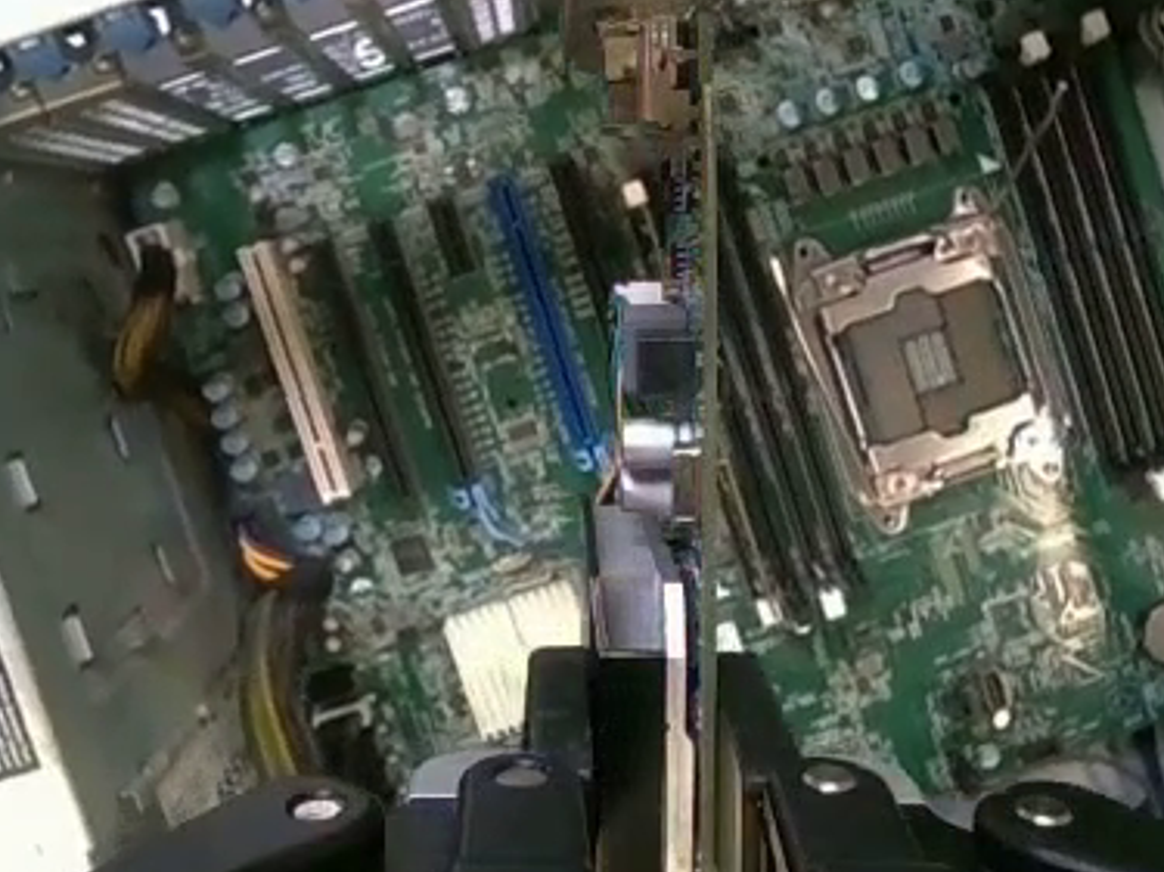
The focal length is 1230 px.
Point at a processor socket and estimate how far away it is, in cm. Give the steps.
Position in the image: (920, 346)
Endpoints: (890, 247), (962, 478)
Span in pixels = √((962 - 890)² + (478 - 247)²) = 242 px
Actual span ≈ 8.0 cm
Depth = focal length · actual span / span in pixels = 1230 · 8.0 / 242 = 40.7 cm
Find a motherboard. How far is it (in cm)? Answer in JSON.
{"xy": [988, 563], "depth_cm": 40.7}
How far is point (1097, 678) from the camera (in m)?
0.411
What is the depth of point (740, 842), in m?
0.126
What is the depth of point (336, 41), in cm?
32.4
